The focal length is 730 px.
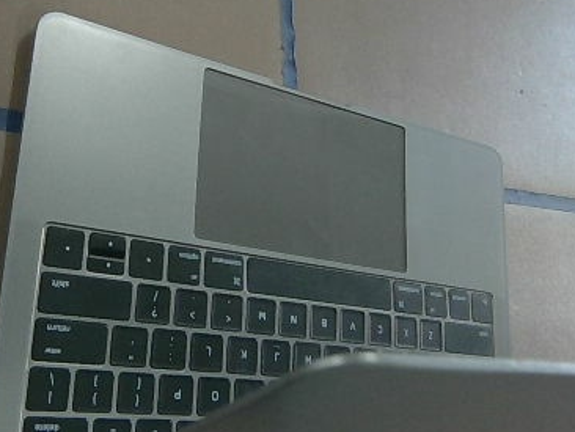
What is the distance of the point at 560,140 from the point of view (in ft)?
1.781

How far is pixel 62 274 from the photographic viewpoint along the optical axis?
0.295 m

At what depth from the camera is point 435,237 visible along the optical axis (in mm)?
437

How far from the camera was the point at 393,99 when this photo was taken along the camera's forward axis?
0.445m

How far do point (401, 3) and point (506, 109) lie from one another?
0.108m

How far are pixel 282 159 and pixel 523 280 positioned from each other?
0.203m

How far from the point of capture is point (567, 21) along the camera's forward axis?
57.7cm

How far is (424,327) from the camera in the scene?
1.372 ft

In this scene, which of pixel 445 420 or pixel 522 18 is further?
pixel 522 18

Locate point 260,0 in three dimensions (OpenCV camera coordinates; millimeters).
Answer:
(-15, -117, 394)

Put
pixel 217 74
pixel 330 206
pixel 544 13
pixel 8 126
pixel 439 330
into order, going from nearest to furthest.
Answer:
1. pixel 8 126
2. pixel 217 74
3. pixel 330 206
4. pixel 439 330
5. pixel 544 13

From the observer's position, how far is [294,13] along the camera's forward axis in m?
0.408

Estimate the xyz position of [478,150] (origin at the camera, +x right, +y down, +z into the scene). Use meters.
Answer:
(0.119, -0.042, 0.474)

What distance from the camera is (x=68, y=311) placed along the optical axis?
0.294 meters

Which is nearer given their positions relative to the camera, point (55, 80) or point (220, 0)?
point (55, 80)

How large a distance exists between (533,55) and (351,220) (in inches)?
9.18

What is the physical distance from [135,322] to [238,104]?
122mm

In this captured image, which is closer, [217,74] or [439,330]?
[217,74]

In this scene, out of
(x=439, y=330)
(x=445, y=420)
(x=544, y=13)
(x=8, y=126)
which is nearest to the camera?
(x=445, y=420)

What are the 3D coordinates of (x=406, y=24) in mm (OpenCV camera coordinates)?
(74, -120, 464)

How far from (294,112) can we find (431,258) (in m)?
0.119

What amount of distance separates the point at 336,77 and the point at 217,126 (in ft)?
0.316

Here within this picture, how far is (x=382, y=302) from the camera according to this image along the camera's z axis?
0.402m
